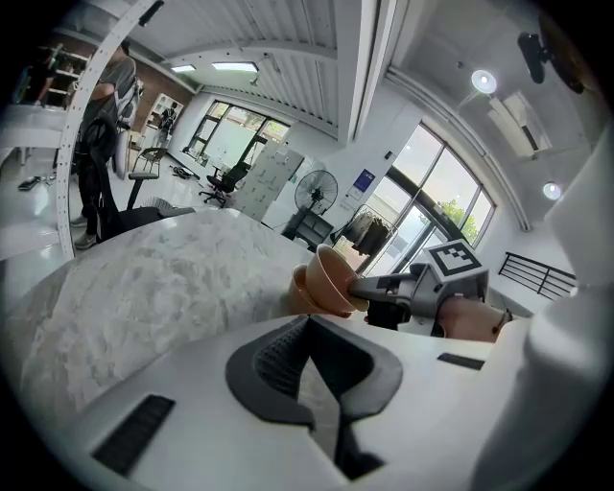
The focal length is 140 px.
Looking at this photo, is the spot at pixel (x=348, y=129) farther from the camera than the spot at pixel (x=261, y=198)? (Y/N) N
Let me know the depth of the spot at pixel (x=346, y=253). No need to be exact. Its depth is about 3.6 meters.
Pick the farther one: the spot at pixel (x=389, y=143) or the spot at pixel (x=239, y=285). The spot at pixel (x=389, y=143), it's more distant.
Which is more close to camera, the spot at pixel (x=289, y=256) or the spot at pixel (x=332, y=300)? The spot at pixel (x=332, y=300) sits closer.
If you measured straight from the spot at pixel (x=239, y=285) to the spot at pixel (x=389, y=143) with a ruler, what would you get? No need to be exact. Looks like 4.0 meters.
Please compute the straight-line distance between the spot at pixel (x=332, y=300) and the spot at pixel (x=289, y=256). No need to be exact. Around 0.2 meters, point to point.
